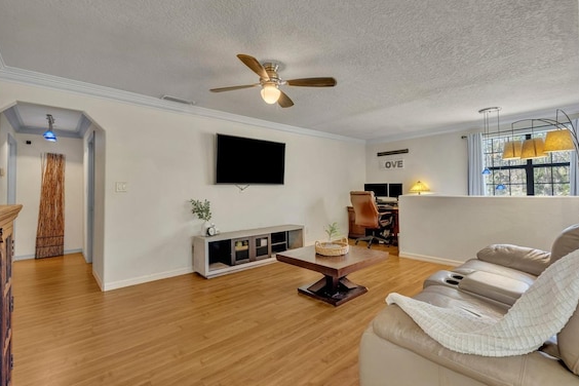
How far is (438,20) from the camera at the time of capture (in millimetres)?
1989

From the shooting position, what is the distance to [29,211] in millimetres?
5031

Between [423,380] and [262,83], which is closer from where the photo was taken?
[423,380]

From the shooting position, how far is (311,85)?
2.56m

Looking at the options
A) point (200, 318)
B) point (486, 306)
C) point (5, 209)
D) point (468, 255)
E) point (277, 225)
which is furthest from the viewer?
point (277, 225)

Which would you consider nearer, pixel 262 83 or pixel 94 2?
pixel 94 2

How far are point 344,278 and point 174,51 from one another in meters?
2.86

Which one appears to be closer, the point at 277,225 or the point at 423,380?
the point at 423,380

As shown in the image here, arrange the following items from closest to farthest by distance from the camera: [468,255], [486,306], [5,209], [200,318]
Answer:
[5,209], [486,306], [200,318], [468,255]

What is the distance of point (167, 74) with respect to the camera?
9.60 ft

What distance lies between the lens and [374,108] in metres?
4.14

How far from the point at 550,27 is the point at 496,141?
3537mm

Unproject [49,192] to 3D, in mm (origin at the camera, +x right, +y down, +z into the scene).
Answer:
(-4276, -10, 5177)

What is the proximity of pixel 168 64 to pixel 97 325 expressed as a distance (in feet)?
7.95

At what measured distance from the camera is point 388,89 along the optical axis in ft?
11.1

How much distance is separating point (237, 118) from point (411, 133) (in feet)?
12.2

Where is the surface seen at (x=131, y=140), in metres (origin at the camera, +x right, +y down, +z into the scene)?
(-1.93, -0.65, 3.52)

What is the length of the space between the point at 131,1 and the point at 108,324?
8.24ft

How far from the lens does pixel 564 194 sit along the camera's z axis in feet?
14.4

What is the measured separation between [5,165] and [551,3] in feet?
20.6

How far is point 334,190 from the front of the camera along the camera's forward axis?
6.08m

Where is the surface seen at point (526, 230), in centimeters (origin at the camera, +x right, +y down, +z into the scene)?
(298, 47, 343)

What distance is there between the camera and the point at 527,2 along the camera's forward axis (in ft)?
5.88
